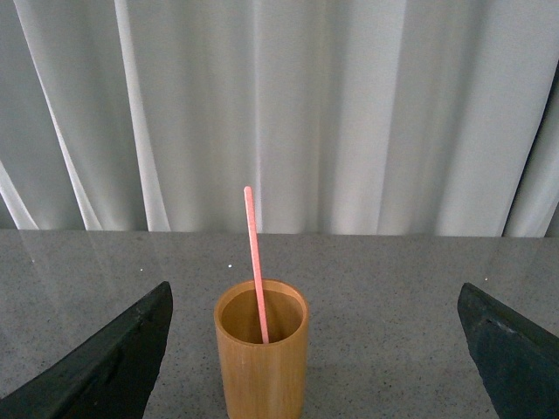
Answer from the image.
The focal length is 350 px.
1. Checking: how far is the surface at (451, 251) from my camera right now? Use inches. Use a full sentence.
The depth of the surface at (451, 251) is 23.7 inches.
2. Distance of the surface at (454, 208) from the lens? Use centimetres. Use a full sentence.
The surface at (454, 208) has a depth from the camera of 62.8 centimetres.
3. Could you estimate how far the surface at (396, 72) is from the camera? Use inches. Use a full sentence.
The surface at (396, 72) appears at a camera distance of 19.3 inches.
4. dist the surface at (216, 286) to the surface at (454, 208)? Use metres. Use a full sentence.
A string stretched from the surface at (216, 286) to the surface at (454, 208) would measure 0.442 metres.
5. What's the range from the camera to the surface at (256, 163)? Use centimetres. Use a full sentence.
Along the camera's viewing axis, the surface at (256, 163) is 58.7 centimetres out.
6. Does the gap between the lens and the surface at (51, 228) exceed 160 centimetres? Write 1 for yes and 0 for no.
0
